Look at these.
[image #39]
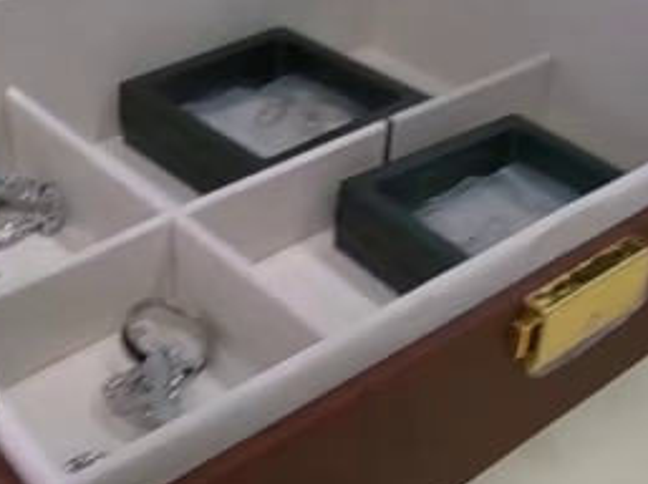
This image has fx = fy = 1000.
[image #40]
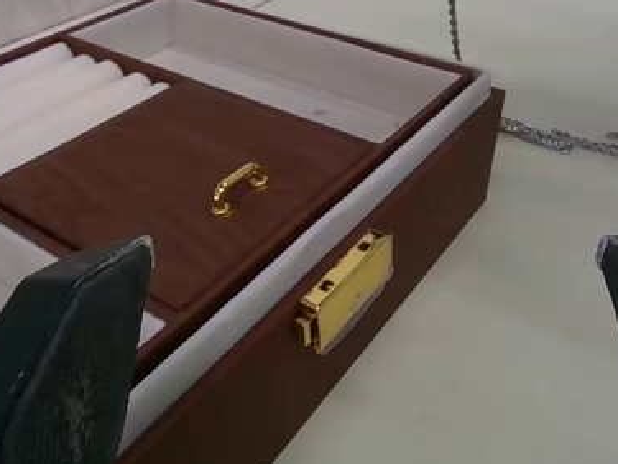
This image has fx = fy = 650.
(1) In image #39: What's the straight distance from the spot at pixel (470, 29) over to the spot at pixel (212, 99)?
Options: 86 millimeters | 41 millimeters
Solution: 86 millimeters
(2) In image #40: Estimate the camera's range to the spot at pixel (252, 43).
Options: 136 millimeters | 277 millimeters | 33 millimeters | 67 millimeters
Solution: 277 millimeters
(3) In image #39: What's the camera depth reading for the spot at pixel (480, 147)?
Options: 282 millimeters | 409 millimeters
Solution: 282 millimeters
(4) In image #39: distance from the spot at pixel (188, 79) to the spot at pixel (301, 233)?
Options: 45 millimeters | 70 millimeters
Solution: 70 millimeters
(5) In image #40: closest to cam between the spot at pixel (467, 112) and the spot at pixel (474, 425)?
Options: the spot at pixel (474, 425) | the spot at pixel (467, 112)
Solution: the spot at pixel (474, 425)
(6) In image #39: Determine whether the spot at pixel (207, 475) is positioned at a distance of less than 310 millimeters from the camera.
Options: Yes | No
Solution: Yes
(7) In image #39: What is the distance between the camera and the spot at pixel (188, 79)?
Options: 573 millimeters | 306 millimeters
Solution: 306 millimeters
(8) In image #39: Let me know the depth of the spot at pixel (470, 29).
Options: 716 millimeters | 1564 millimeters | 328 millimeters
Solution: 328 millimeters
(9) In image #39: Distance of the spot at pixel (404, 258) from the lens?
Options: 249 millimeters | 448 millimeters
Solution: 249 millimeters
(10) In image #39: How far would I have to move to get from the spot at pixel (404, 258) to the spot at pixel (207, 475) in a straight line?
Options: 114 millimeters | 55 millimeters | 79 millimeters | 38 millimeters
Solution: 114 millimeters
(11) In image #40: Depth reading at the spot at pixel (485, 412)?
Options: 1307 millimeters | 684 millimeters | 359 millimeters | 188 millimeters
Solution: 188 millimeters
